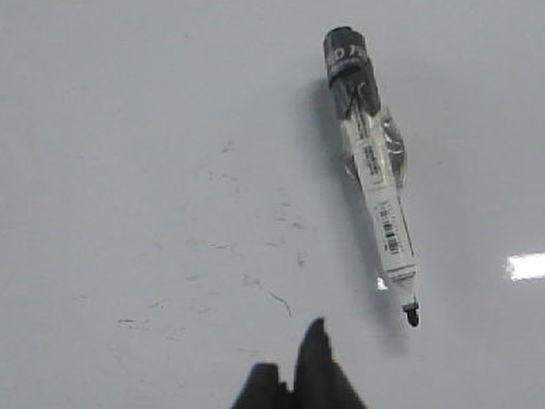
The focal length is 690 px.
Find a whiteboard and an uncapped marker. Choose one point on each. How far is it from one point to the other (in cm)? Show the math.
Whiteboard: at (17, 118), depth ≈ 34.7 cm
Uncapped marker: at (374, 180), depth ≈ 30.6 cm
Gap across the image ≈ 17.8 cm
Depth gap = 34.7 − 30.6 = 4.1 cm
Total distance = √(gap across the image² + depth gap²) = √(17.8² + 4.1²) = 18.3 cm
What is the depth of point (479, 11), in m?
0.339
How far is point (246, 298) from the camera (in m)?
0.329
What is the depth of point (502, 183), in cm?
32.8
